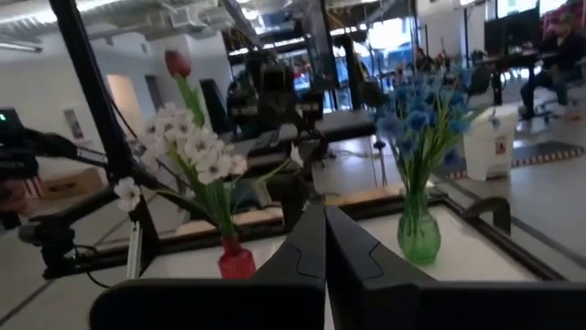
Ranking the surface at x=286, y=33 and the surface at x=538, y=173 by depth, the farther comes out as the surface at x=286, y=33.
The camera sees the surface at x=496, y=63 at a depth of 4.0m.
Measured from the camera, the surface at x=546, y=119 sits behind the surface at x=257, y=142 by 2.6m.
The actual distance between the surface at x=546, y=119 and the surface at x=496, y=63 is close to 1.1m.
The distance between the lens and the surface at x=281, y=31 is 5.4m.
In camera coordinates, the surface at x=363, y=134 has a depth of 1.2m.
The vector from the surface at x=286, y=33 to the surface at x=538, y=173 has a length of 4.4m.
